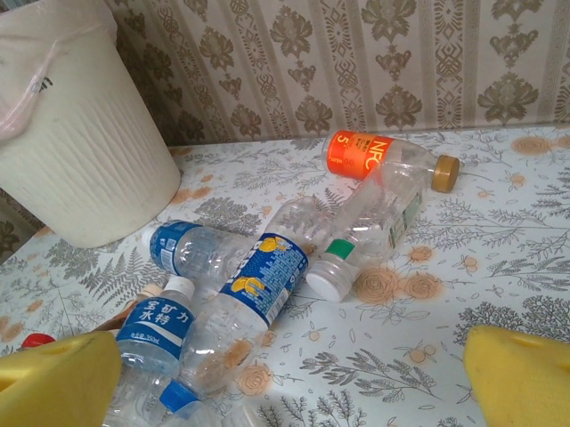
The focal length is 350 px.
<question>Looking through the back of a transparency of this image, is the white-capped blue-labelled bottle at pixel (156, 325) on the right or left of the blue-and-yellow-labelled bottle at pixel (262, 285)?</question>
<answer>Right</answer>
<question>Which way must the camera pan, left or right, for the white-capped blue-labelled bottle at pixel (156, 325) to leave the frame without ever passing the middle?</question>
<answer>Right</answer>
